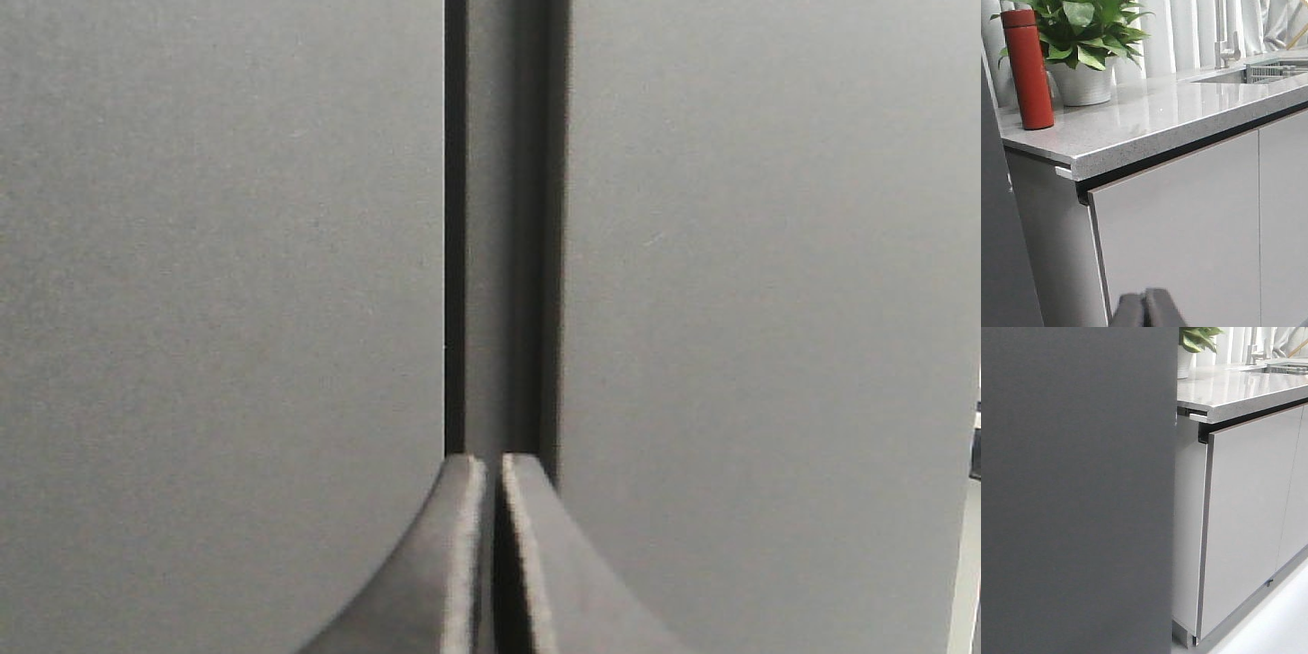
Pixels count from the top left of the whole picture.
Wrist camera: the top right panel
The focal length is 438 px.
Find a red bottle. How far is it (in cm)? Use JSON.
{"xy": [1028, 69], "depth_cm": 92.4}
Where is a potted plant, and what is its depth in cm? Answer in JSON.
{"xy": [1078, 33], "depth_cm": 110.7}
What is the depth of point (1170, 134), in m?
0.837
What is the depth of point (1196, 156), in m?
0.892
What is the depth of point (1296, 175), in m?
1.177
